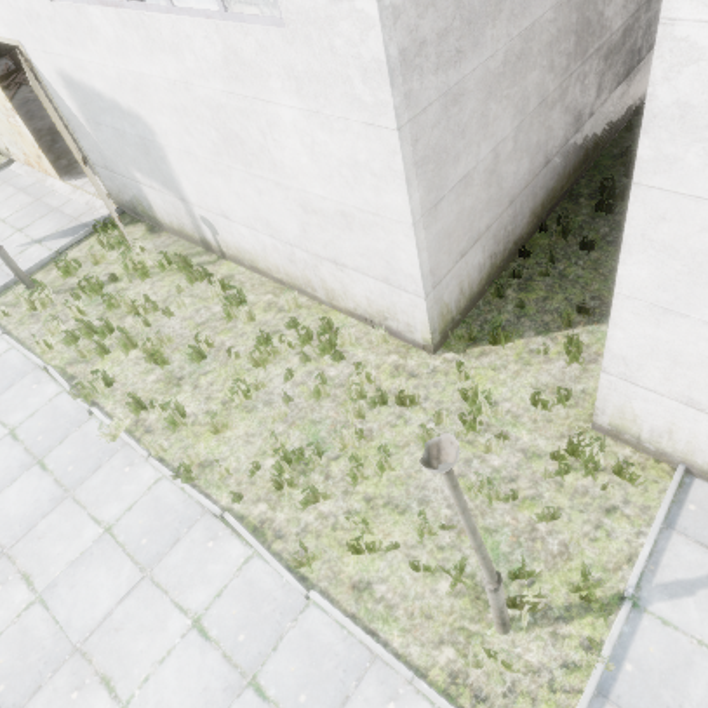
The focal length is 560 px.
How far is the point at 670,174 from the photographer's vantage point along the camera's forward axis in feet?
14.1

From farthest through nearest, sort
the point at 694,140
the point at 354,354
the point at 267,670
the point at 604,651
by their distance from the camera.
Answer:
the point at 354,354
the point at 267,670
the point at 604,651
the point at 694,140

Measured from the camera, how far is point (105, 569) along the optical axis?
25.6ft

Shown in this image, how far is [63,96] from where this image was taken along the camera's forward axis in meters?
11.4

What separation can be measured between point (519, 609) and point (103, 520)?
18.6 ft

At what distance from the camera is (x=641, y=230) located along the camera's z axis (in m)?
4.86

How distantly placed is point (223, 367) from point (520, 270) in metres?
5.40

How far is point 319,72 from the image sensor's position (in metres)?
6.15

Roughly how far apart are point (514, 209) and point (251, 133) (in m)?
4.46

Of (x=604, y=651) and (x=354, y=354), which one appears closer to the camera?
(x=604, y=651)

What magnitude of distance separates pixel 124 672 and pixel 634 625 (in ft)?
18.7

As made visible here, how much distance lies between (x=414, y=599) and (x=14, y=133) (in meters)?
15.5

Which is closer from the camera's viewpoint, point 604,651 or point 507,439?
point 604,651

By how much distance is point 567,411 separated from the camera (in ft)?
25.5

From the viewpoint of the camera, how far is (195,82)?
793 centimetres

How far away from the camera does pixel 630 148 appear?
11.4 metres

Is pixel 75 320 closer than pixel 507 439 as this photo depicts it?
No

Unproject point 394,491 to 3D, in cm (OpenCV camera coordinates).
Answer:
(56, 178, 760)

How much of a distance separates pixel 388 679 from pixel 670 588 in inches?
126

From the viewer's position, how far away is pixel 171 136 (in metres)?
9.57

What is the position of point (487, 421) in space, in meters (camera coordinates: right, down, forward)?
(1.94, 0.93, 7.94)

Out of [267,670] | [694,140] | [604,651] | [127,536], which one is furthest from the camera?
[127,536]

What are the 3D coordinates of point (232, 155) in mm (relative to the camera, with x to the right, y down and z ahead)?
(-1896, -3164, 8688)
